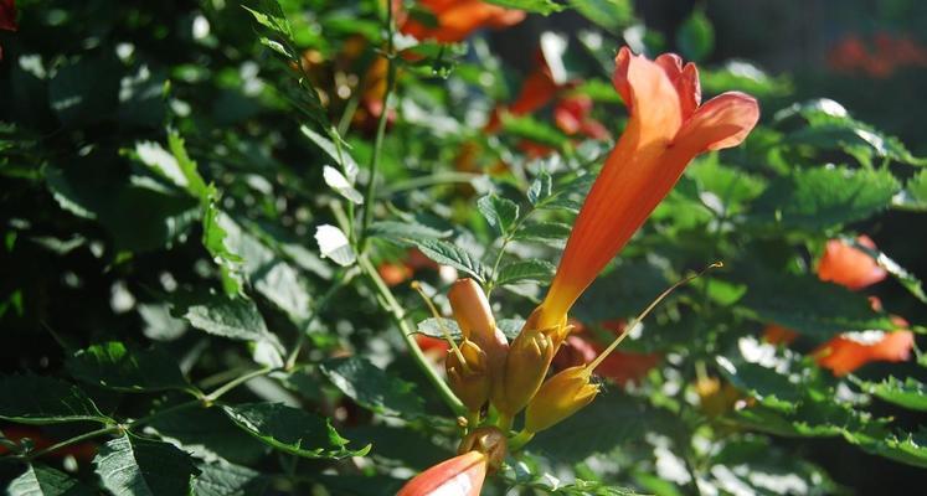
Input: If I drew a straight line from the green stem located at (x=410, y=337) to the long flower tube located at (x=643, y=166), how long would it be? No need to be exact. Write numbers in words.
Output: Three inches.
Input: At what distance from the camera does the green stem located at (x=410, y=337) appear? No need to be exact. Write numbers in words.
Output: Fourteen inches.
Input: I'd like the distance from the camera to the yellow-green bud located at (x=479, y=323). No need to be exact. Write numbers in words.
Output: Thirteen inches.
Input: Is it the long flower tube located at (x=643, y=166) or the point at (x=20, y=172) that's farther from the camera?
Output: The point at (x=20, y=172).
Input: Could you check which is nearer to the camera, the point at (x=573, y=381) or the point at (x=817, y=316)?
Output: The point at (x=573, y=381).
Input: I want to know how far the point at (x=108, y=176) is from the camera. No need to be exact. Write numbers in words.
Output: Fifteen inches.
